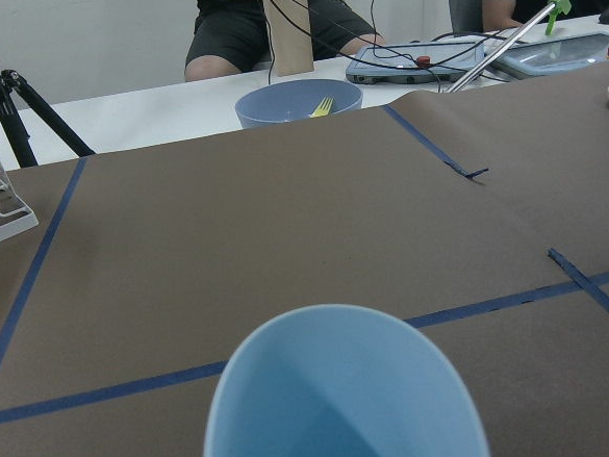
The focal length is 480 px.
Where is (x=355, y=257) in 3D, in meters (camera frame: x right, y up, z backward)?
(0.040, -0.023, -0.382)

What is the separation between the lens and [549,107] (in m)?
0.59

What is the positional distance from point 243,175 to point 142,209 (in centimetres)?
11.1

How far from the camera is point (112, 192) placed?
52.4cm

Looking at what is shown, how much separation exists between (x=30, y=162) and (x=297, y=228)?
0.47m

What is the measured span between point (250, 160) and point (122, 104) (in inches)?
28.01

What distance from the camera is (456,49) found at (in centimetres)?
111.1

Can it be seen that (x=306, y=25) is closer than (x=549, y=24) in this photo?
Yes

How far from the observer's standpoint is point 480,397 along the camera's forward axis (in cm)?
26.6

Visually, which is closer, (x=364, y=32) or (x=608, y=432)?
(x=608, y=432)

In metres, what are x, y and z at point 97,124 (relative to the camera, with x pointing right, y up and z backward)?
(-0.442, 0.222, -1.032)

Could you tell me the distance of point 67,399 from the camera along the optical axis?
0.29m

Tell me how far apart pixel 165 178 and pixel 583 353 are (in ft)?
1.40

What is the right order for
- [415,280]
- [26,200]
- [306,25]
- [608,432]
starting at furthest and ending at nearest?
[306,25] > [26,200] > [415,280] > [608,432]

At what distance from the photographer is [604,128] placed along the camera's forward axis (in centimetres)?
53.1

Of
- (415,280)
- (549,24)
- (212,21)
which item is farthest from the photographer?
(212,21)

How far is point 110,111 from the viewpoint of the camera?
1.09 metres

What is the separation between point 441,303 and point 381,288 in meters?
0.04

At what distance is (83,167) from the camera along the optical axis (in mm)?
589

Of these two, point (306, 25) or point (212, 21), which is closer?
point (306, 25)

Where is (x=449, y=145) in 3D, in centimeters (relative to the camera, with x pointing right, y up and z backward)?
(15.9, 9.2, -53.4)

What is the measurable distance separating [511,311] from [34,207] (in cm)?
47.1

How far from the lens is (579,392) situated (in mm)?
261
